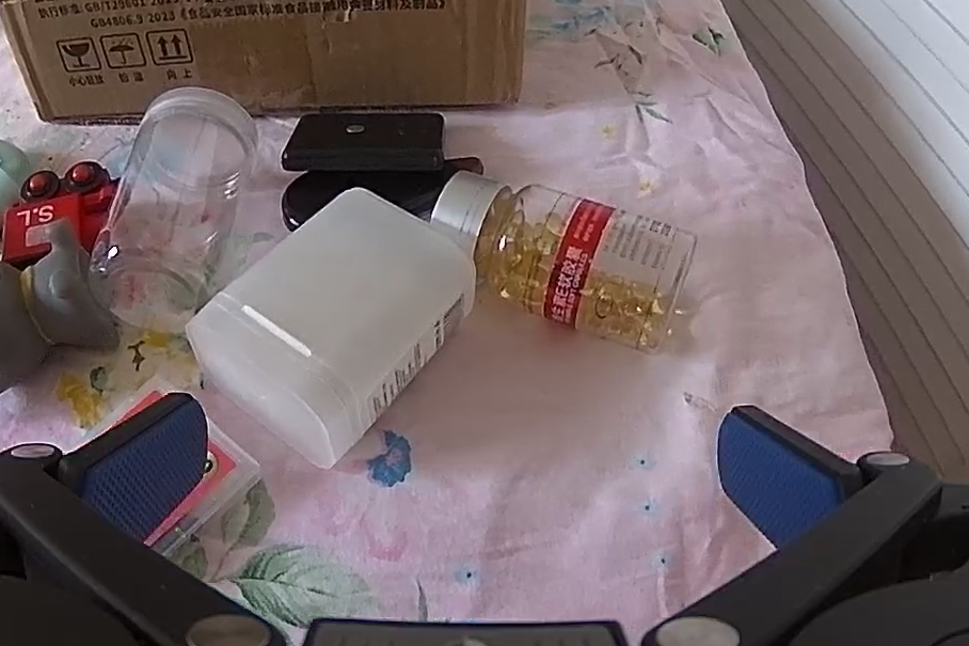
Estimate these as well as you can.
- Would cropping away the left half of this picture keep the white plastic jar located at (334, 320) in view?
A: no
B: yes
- A
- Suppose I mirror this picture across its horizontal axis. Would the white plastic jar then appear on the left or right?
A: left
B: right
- A
